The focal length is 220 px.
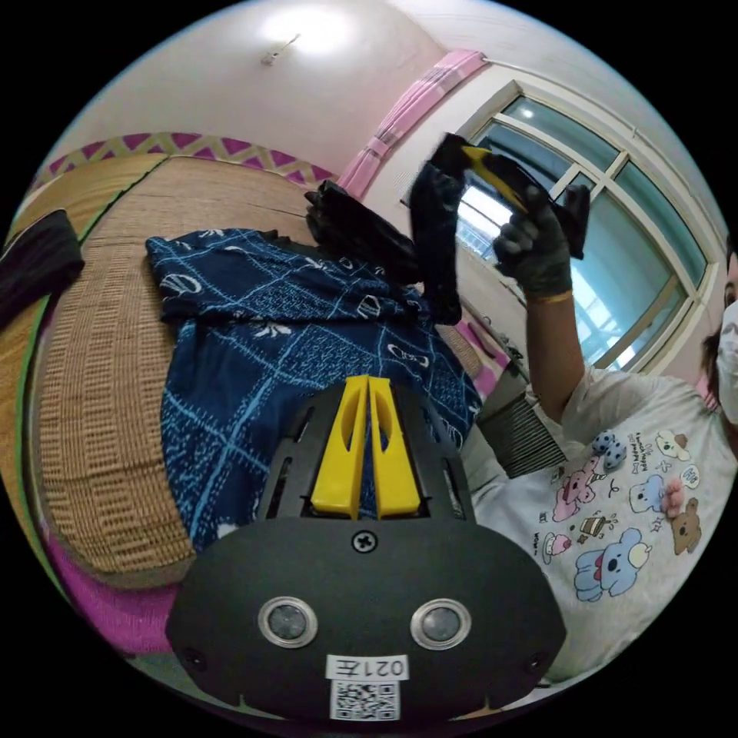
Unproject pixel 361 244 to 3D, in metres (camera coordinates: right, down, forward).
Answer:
(-0.029, -0.395, 0.580)

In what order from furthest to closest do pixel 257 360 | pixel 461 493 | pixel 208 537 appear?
pixel 257 360, pixel 208 537, pixel 461 493

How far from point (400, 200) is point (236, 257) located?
1.868 meters

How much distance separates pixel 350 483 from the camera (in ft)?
0.222

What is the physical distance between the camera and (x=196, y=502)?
4.67 inches

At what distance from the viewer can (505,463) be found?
1.233 meters

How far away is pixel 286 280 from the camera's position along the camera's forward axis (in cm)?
34.3

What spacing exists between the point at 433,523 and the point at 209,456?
18.6 centimetres

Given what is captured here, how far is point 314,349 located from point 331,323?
0.078 m

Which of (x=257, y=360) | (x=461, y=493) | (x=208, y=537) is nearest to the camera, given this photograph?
(x=461, y=493)

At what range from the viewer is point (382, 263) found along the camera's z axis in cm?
63.4

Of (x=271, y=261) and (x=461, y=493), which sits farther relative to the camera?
(x=271, y=261)

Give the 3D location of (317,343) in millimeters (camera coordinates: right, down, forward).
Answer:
(-78, -47, 307)

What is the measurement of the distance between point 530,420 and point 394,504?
146.3 centimetres

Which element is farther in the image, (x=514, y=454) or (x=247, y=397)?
(x=514, y=454)

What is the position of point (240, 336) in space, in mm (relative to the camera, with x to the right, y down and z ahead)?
(-162, -49, 237)

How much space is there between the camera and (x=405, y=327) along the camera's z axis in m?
0.500

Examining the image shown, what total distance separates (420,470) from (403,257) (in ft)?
2.296

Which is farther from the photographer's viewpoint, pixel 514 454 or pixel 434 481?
pixel 514 454

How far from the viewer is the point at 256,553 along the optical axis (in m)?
0.039

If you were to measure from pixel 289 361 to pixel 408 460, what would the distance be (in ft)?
0.725

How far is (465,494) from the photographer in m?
0.063

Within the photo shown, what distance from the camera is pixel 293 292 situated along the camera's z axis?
0.334m
